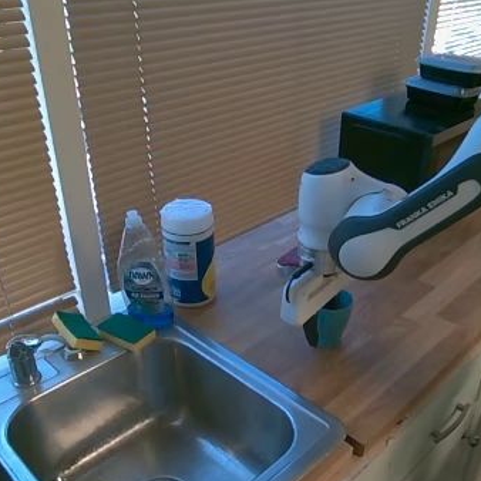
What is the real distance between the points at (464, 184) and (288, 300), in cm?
33.8
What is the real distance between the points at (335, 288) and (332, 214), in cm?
17.3
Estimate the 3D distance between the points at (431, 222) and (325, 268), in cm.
22.6
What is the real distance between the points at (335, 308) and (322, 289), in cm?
9.4
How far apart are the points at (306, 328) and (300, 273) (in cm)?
14.2
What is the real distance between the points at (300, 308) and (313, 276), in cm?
5.6
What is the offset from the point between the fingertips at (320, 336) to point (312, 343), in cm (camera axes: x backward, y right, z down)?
2.6, -1.9, 1.0
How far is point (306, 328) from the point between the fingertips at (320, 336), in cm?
5.9
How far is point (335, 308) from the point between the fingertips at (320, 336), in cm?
6.4
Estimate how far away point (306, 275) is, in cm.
93.6
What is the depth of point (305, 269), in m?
0.926
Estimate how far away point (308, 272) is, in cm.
93.7
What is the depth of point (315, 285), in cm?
93.9
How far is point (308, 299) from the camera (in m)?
0.943
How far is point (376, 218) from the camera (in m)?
0.770
